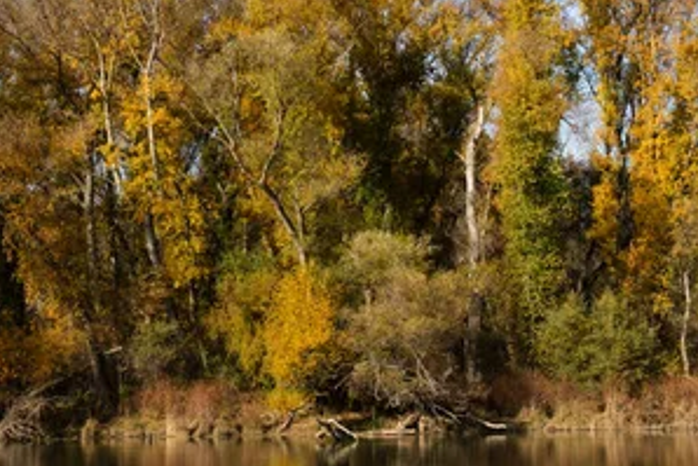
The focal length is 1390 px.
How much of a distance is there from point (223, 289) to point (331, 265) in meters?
3.85

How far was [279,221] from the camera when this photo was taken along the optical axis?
48.4 metres

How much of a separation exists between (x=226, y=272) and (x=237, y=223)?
109 inches

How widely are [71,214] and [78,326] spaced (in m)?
4.39

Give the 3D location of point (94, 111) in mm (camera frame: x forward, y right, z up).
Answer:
(48417, -8701, 4189)

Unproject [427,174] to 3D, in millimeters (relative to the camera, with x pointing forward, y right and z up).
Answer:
(52786, 2995, 2234)

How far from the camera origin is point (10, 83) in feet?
166

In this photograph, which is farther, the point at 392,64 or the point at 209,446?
the point at 392,64

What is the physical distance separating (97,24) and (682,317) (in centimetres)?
2247

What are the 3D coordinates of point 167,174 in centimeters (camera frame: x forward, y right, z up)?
(4840, -623, 202)

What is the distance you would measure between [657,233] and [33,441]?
71.7 ft

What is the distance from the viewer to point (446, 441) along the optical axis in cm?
4204

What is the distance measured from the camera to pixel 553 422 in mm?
44791

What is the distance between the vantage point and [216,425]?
45297mm

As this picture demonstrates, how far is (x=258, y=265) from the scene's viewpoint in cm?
4739

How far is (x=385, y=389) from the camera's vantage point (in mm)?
43300

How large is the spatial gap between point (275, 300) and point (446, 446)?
8316mm

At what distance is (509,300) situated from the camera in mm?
47142

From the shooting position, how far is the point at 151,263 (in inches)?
1933
